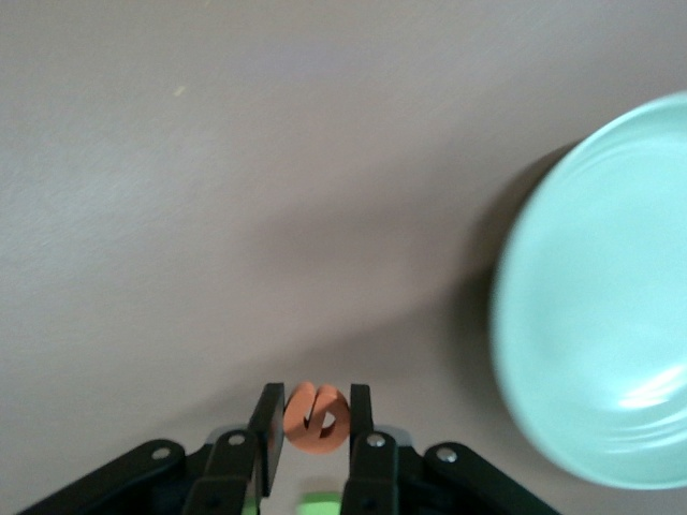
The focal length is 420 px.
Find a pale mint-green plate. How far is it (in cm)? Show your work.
Pixel: (590, 305)
Edge pixels: (589, 137), (589, 479)
Size in the image = 479 - 137 = 342 px
Physical size ≈ 17.4 cm
Depth = focal length × physical size / size in the image = 420 × 17.4 / 342 = 21.4 cm
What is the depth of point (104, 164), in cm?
18.5
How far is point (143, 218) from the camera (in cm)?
19.0
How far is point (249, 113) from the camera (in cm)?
19.0
